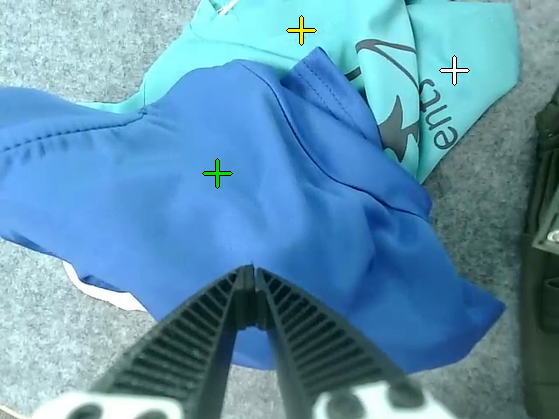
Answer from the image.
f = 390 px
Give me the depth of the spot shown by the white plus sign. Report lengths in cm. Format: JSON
{"value_cm": 21.7}
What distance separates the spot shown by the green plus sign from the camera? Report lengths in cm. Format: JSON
{"value_cm": 17.3}
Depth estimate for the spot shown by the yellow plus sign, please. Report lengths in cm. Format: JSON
{"value_cm": 22.2}
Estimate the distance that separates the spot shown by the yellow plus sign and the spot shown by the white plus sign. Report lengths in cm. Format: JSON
{"value_cm": 8.7}
